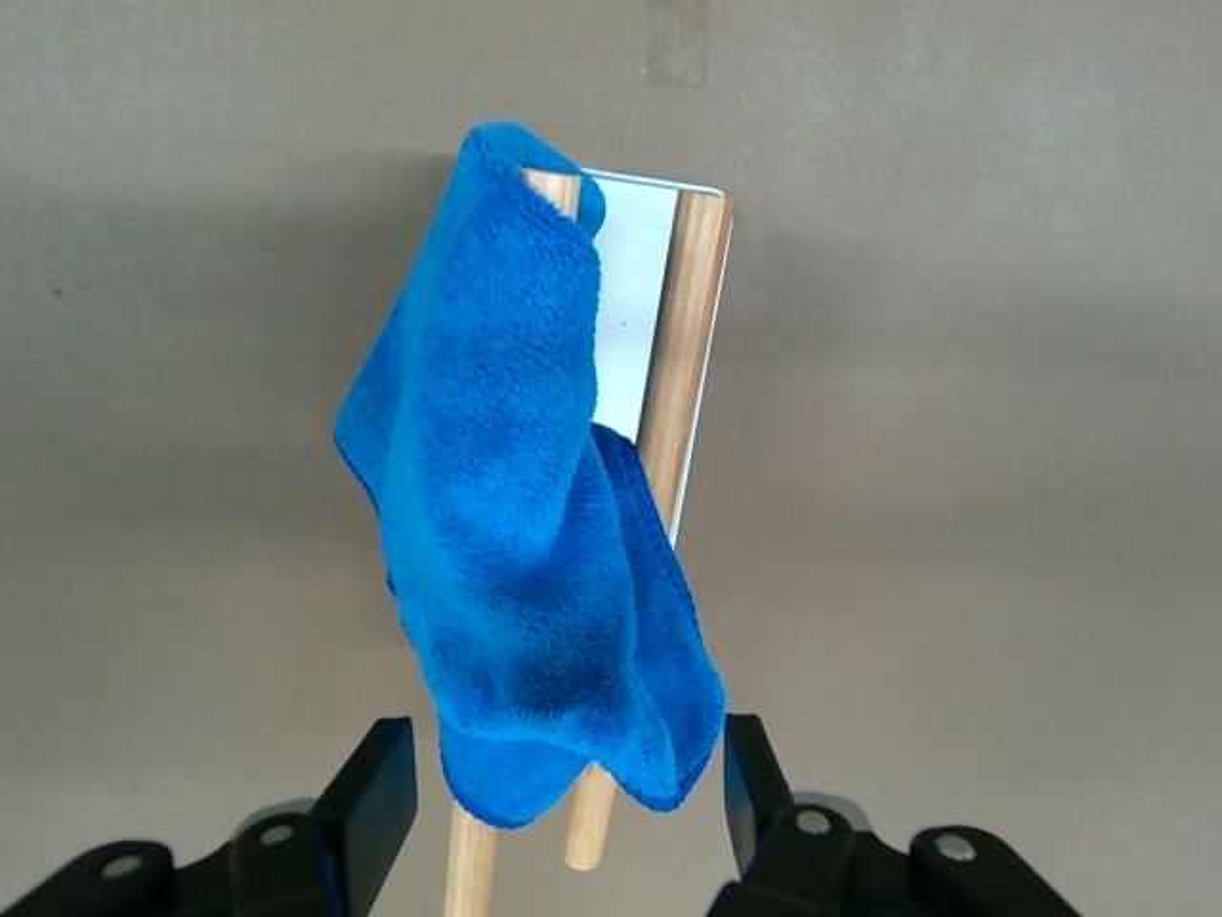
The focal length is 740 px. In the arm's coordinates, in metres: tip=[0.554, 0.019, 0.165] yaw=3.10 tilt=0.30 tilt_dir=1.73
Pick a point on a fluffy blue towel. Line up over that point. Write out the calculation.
Fluffy blue towel: at (541, 591)
Where the gripper would land: (569, 681)
Gap right in the image ~ -0.006 m
Gap up in the image ~ 0.023 m
Image right, in the arm's axes = (cos(yaw), sin(yaw)) = (cos(3.10), sin(3.10)) = (-0.999, 0.042)
Image up, in the arm's axes = (-sin(yaw), cos(yaw)) = (-0.042, -0.999)
Move = gap right * image right + gap up * image up = -0.006 * (-0.999, 0.042) + 0.023 * (-0.042, -0.999) = (0.005, -0.023) m
New position = tip + move = (0.554, 0.019) + (0.005, -0.023) = (0.559, -0.004) m
Length of the move = sqrt(0.005**2 + (-0.023)**2) = 0.024 m
Already lined up (within 0.02 m)? 0.024 >= 0.02, so no
